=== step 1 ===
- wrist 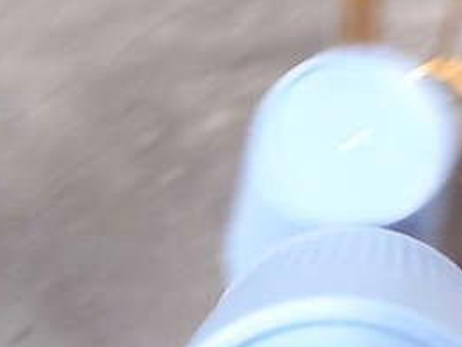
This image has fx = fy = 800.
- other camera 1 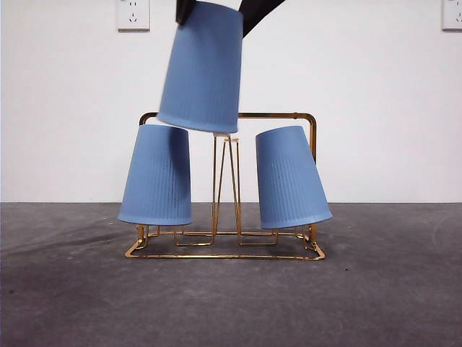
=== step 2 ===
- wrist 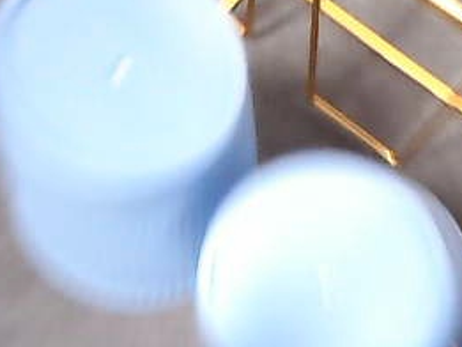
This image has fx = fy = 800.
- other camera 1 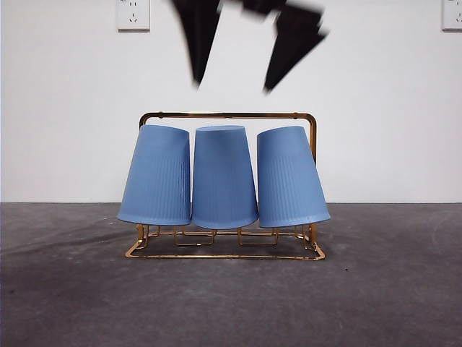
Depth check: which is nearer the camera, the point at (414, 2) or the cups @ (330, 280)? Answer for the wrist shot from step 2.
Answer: the cups @ (330, 280)
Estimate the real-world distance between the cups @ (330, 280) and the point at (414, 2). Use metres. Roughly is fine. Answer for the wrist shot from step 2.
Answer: approx. 0.21 metres
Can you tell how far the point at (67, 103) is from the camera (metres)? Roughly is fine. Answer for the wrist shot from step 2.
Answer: approx. 0.19 metres
